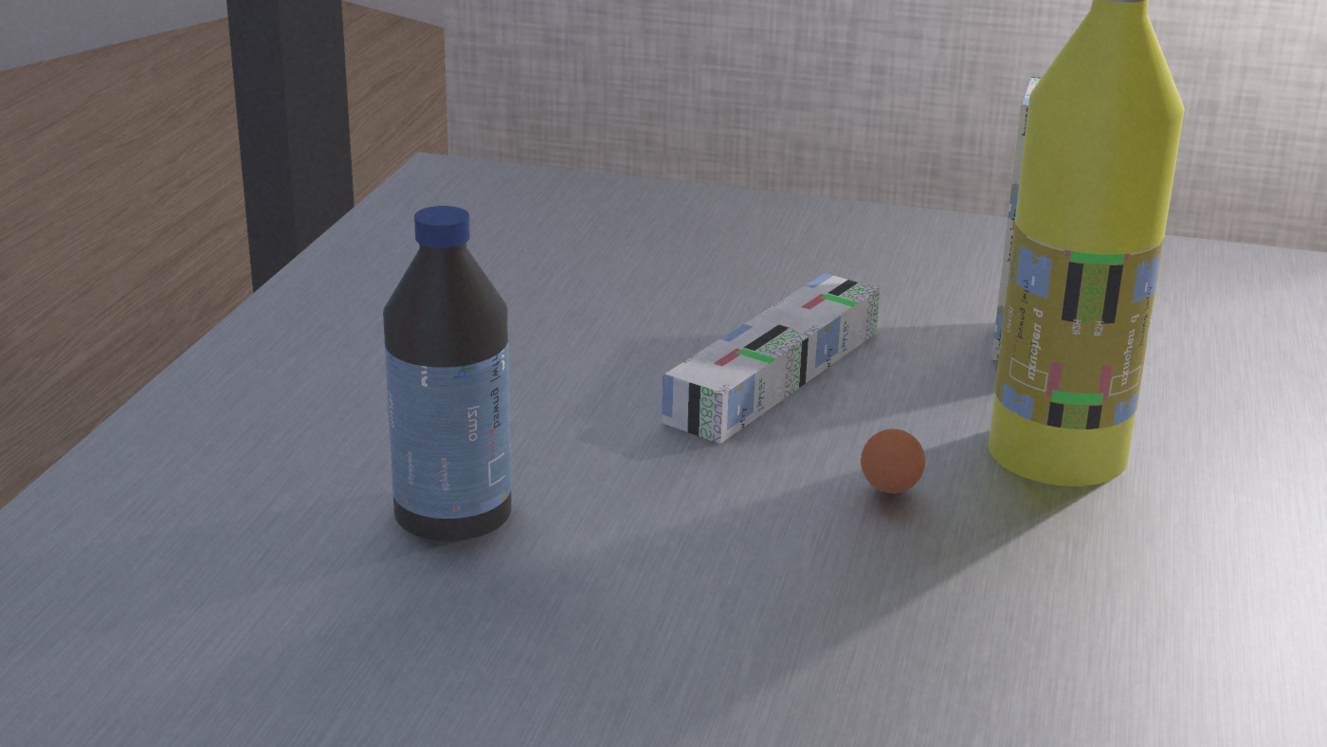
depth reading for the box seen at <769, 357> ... 115.6 cm
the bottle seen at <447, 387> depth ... 97.1 cm
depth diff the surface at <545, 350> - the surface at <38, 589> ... 28.1 cm
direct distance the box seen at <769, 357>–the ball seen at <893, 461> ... 14.0 cm
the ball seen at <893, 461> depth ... 105.1 cm
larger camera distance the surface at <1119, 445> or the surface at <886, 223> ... The surface at <886, 223>
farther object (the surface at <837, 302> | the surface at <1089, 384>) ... The surface at <837, 302>
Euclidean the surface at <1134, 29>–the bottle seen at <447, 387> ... 43.2 cm
